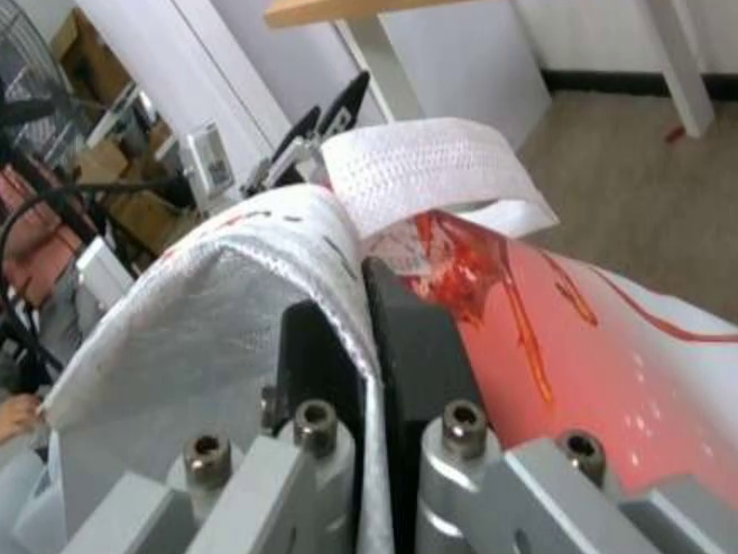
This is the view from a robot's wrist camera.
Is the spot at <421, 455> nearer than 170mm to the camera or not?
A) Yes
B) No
A
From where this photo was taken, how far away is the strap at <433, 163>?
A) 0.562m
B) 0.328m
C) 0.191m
C
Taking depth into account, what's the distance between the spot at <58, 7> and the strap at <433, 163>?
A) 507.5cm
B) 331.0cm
A
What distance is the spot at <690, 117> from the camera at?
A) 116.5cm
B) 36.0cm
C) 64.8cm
A
